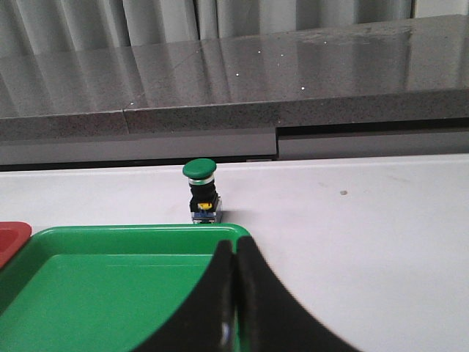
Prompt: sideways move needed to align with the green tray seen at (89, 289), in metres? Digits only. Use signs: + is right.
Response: -0.146

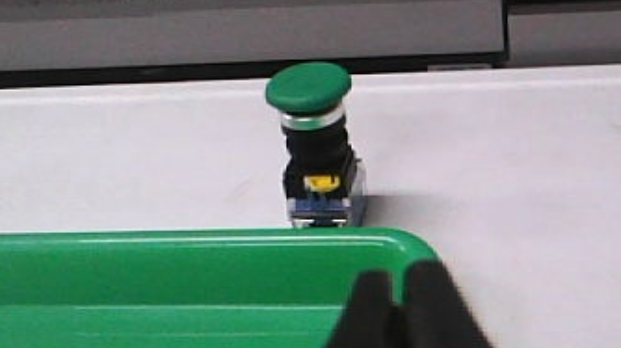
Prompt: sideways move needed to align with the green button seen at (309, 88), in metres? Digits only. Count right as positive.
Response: -0.041

